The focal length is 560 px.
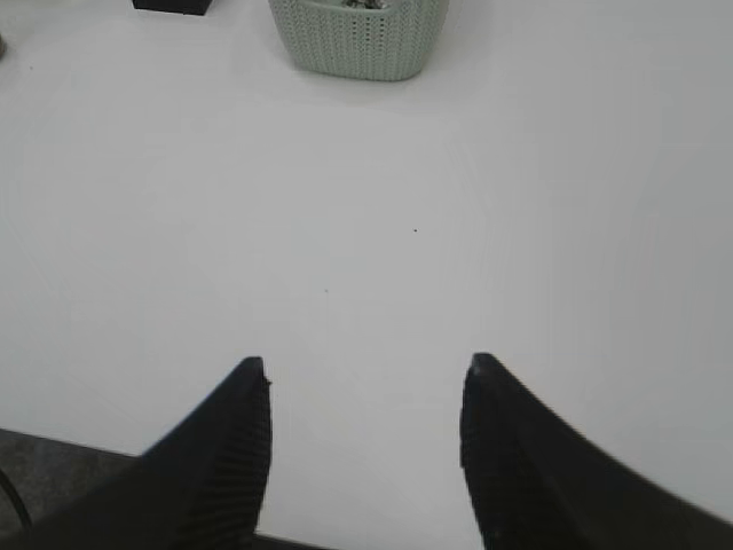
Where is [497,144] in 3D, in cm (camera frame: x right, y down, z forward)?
(10.2, -8.6, 44.8)

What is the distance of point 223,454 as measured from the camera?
85 millimetres

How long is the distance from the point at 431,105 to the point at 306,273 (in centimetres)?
18.9

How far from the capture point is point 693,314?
36.7 centimetres

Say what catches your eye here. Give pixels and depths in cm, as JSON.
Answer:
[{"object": "basket", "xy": [357, 45], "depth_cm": 44.4}]

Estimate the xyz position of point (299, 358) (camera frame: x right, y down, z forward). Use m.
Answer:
(-0.043, 0.065, 0.351)

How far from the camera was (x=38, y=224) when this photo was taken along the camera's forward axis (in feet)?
1.335

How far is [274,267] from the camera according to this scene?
15.26 inches

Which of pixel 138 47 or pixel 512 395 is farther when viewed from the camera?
pixel 138 47

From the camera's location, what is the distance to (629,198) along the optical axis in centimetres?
41.8

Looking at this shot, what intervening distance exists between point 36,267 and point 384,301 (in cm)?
23.9

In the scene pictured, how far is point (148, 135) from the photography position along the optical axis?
45.4cm

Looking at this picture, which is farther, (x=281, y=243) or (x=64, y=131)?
(x=64, y=131)

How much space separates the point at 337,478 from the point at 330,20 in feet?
1.057

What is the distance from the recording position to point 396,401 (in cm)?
33.6

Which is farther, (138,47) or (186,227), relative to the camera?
(138,47)

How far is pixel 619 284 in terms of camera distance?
379 millimetres

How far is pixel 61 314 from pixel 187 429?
1.078 ft
